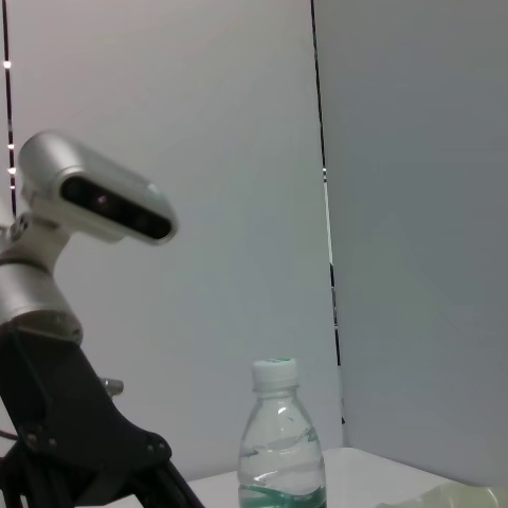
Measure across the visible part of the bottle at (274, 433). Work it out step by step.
Actual size ≈ 5.0 cm
Edges: (243, 433), (315, 433)
Size in the image = 315 - 243 = 72 px
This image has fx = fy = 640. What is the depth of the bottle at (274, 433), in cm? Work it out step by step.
Distance from the camera = focal length * actual size / size in the image = 640 * 5.0 / 72 = 44.4 cm
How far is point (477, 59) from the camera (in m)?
0.68
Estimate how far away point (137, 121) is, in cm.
81.7
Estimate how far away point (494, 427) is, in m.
0.68
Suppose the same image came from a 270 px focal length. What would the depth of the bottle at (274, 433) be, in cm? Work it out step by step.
Distance from the camera = focal length * actual size / size in the image = 270 * 5.0 / 72 = 18.8 cm
